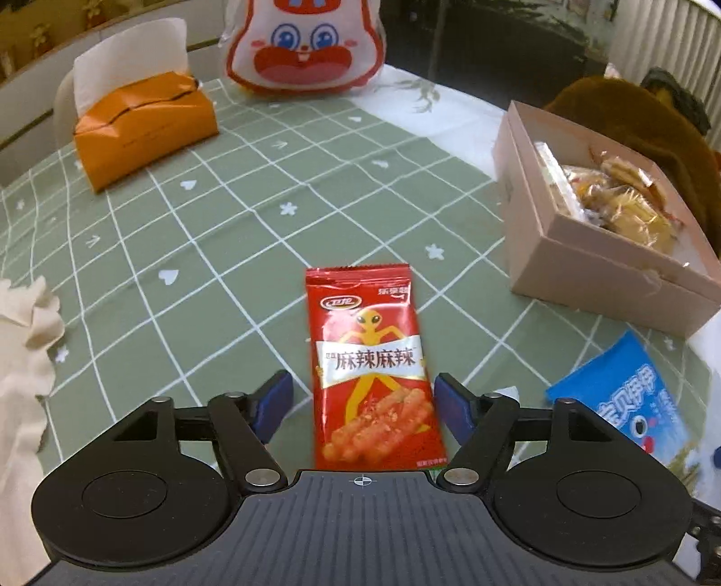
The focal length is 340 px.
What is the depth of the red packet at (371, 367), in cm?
17.0
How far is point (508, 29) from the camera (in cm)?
133.8
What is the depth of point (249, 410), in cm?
9.7
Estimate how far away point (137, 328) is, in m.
0.176
